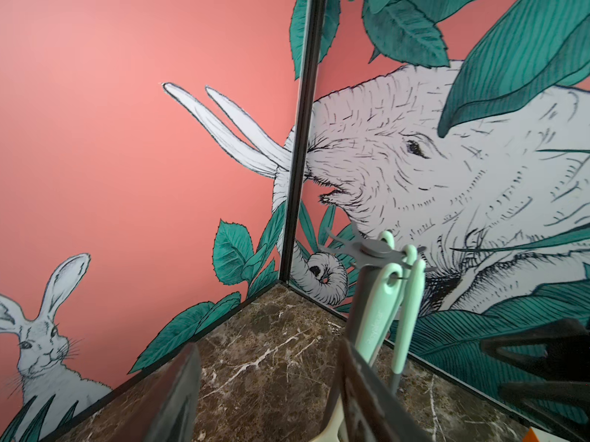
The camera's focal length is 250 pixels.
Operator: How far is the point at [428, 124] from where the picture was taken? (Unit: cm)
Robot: Around 61.6 cm.
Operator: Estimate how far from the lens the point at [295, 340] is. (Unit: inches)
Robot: Around 26.1 in.
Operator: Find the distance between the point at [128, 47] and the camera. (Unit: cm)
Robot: Roughly 36.1 cm from the viewpoint.
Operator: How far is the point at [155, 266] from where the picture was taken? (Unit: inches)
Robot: Around 19.7 in.
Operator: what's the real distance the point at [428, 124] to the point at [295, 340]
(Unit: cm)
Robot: About 59.4 cm apart.
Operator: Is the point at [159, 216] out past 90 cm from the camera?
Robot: No.
